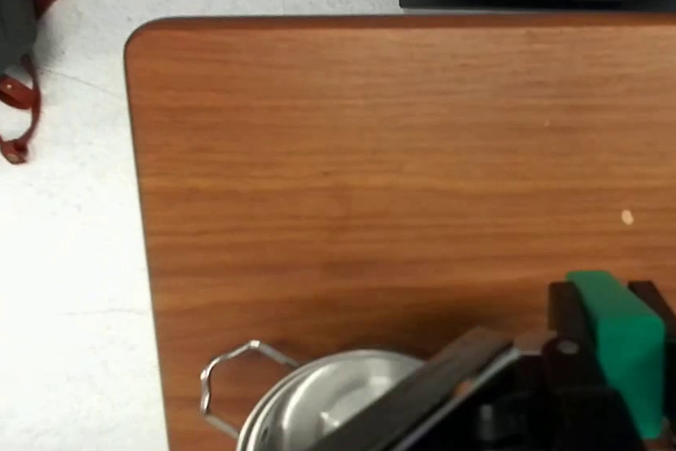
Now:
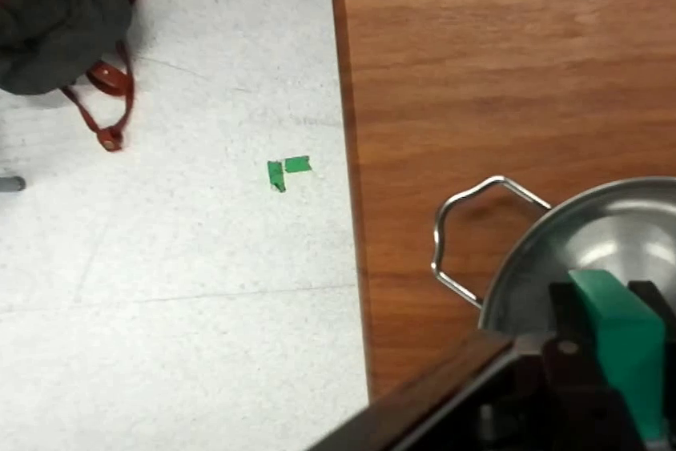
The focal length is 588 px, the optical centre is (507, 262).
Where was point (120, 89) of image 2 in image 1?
[25, 103]
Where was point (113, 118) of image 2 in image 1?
[17, 131]
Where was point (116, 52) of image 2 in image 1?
[22, 66]
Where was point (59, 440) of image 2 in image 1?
out of view
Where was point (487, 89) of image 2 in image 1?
[262, 256]
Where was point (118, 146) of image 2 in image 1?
[22, 160]
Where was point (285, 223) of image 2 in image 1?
hidden
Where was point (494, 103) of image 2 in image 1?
[268, 267]
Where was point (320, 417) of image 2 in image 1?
hidden
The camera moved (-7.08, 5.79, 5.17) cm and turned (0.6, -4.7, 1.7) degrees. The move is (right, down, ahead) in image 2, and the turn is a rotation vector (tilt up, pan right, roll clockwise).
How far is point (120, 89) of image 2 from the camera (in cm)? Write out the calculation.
In image 1: (25, 103)
Lens distortion: small
Without the rotation = (25, 103) rotated by (-0.6, 4.7, -1.7) degrees = (98, 132)
Shift in y = 132 - 89 = 43 px
Pixels from centre = 132 - 262 = -130 px
Depth = (focal length * move down - pixels from centre * move ahead) / shift = (588 * 5.79 - (-130) * 5.17) / 43 = (3404.52 - (-672.1)) / 43 = 4076.62 / 43 = 94.8 cm
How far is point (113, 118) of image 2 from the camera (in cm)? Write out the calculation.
In image 1: (17, 131)
Lens distortion: small
Without the rotation = (17, 131) rotated by (-0.6, 4.7, -1.7) degrees = (91, 158)
Shift in y = 158 - 118 = 40 px
Pixels from centre = 158 - 262 = -104 px
Depth = (focal length * move down - pixels from centre * move ahead) / shift = (588 * 5.79 - (-104) * 5.17) / 40 = (3404.52 - (-537.68)) / 40 = 3942.2 / 40 = 98.6 cm
